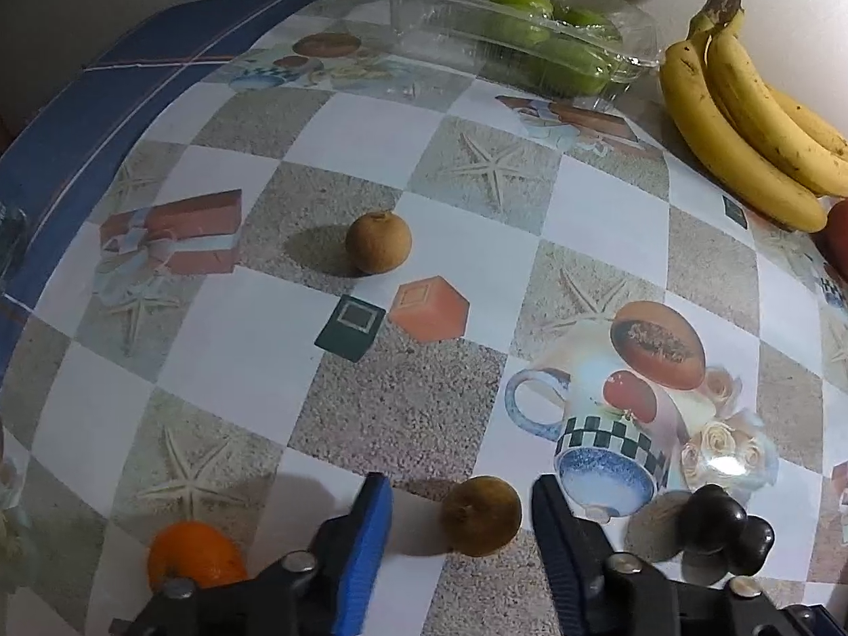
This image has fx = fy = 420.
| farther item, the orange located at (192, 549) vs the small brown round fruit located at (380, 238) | The small brown round fruit |
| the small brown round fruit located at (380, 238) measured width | 2.6 cm |
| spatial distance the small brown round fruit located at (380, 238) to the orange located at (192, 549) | 12.7 cm |
